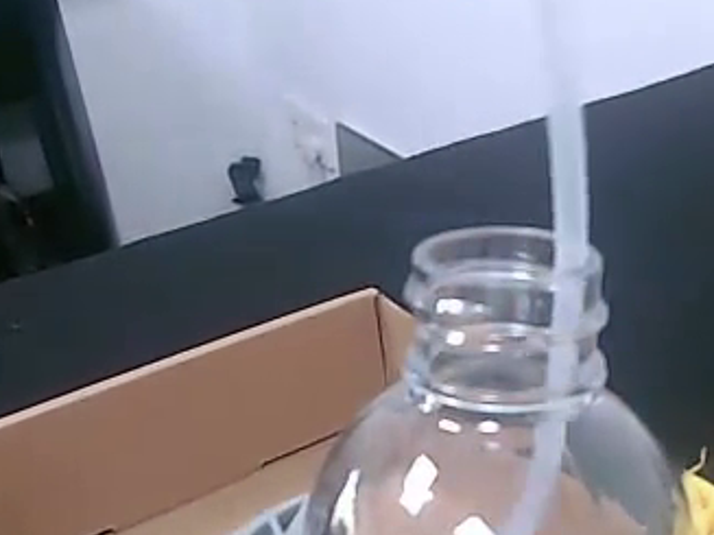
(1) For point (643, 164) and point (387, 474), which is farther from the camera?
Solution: Point (643, 164).
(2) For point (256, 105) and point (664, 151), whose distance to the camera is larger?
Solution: Point (256, 105).
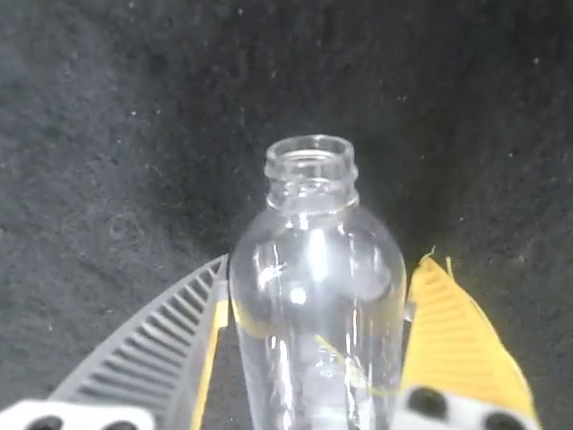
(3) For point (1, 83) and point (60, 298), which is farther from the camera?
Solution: Point (60, 298).
